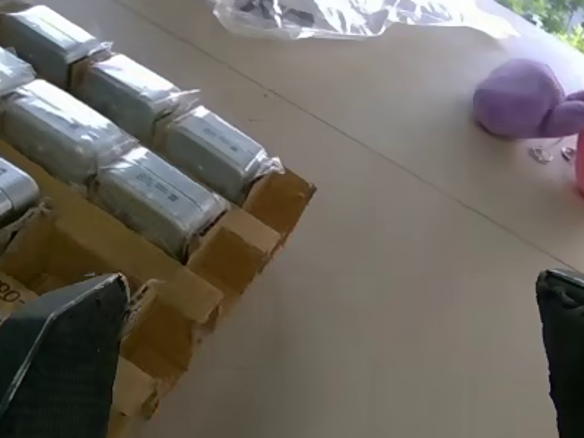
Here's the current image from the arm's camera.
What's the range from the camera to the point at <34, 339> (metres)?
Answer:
0.067
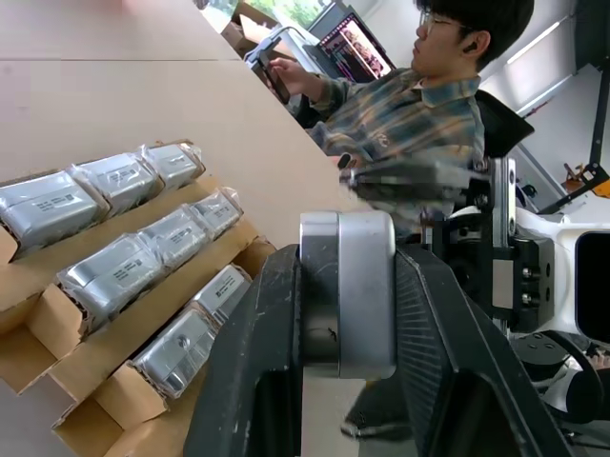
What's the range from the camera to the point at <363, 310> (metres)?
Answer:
0.086
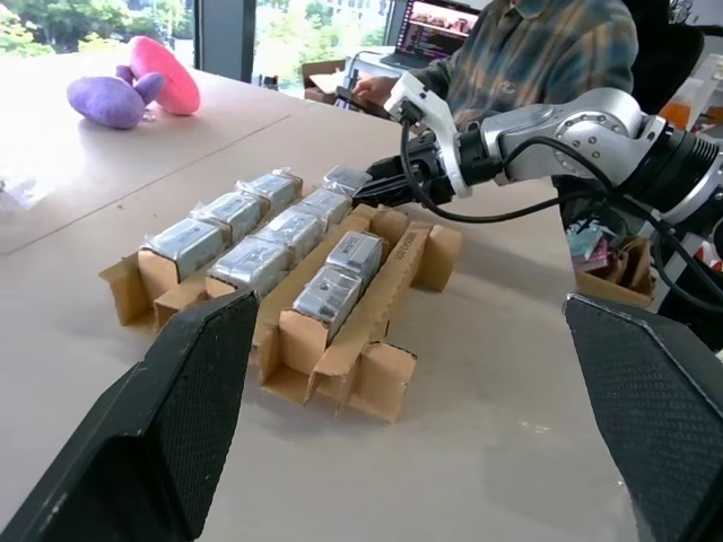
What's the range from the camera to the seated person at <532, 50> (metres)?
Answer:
0.854
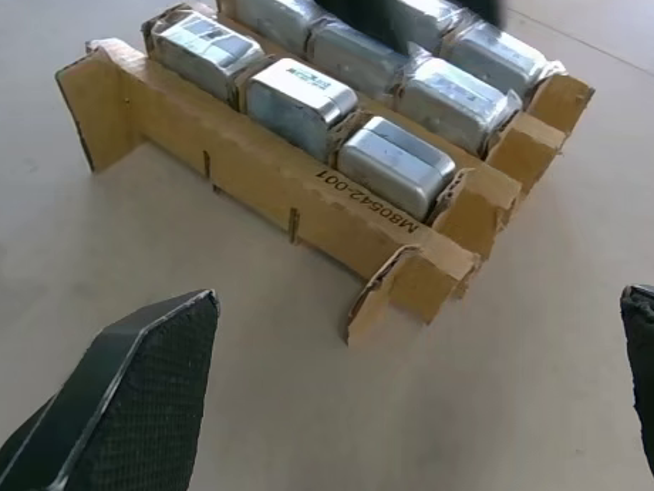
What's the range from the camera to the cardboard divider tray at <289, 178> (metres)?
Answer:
0.228
